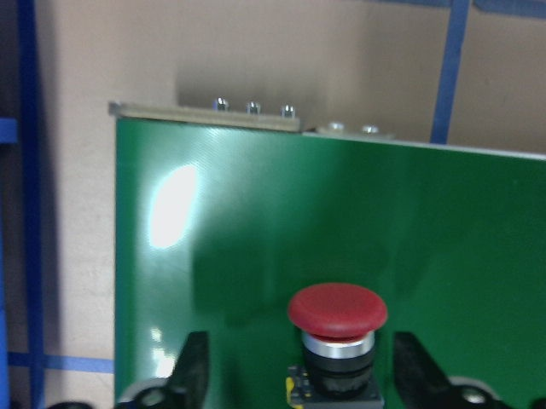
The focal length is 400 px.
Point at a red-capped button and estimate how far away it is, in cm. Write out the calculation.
Location: (328, 310)
Opposite edges: (288, 311), (386, 311)
Apparent span = 386 − 288 = 98 px
Physical span ≈ 4.1 cm
Depth = focal length × physical span ÷ apparent span = 400 × 4.1 ÷ 98 = 16.7 cm
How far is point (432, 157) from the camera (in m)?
0.169
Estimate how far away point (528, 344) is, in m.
0.186
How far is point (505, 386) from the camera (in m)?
0.189
